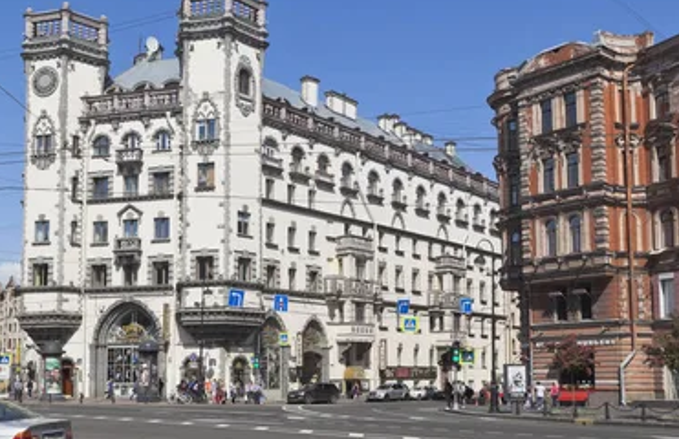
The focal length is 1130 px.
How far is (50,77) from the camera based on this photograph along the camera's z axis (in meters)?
78.6

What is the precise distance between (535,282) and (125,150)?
32012 millimetres

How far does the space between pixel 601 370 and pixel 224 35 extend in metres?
33.7

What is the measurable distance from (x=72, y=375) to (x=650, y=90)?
43.6 m

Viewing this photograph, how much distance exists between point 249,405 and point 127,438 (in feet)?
120

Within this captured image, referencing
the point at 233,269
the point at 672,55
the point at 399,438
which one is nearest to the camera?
the point at 399,438

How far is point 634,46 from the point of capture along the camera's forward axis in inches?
2236

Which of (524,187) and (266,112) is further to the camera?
(266,112)

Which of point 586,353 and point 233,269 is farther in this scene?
point 233,269

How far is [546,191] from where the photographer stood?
58.6 metres

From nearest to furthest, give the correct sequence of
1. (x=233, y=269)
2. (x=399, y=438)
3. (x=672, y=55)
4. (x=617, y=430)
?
(x=399, y=438)
(x=617, y=430)
(x=672, y=55)
(x=233, y=269)

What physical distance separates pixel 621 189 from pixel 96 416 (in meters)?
27.1

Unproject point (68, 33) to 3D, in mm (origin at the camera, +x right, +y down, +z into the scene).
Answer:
(-19088, -13085, 78531)

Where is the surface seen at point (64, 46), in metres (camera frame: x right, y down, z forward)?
(-19.19, -12.09, 77.94)

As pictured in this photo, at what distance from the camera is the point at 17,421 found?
50.1ft

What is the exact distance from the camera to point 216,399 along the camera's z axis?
70.5 meters

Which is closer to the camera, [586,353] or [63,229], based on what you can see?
[586,353]

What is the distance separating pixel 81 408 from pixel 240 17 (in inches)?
1179

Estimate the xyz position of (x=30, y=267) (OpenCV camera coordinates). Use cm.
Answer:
(-2162, 340, 7831)

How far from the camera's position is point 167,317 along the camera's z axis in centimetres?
7466

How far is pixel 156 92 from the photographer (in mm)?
77332

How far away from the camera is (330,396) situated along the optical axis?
72477 mm

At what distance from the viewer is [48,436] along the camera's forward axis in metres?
15.5
